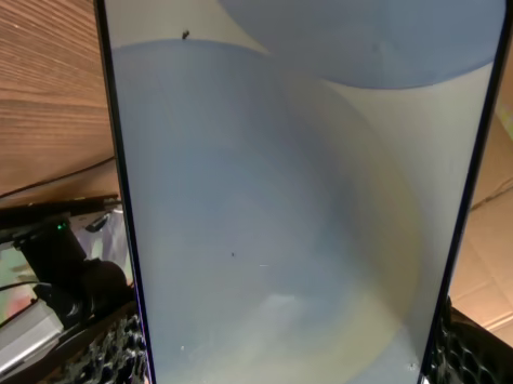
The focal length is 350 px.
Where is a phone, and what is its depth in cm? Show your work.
Position in the image: (300, 108)
Opposite edges: (121, 194), (471, 194)
Apparent size = 471 - 121 = 350 px
Actual size ≈ 7.7 cm
Distance = focal length * actual size / apparent size = 350 * 7.7 / 350 = 7.7 cm
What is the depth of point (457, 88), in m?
0.069
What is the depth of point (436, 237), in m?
0.080
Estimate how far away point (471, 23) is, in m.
0.064
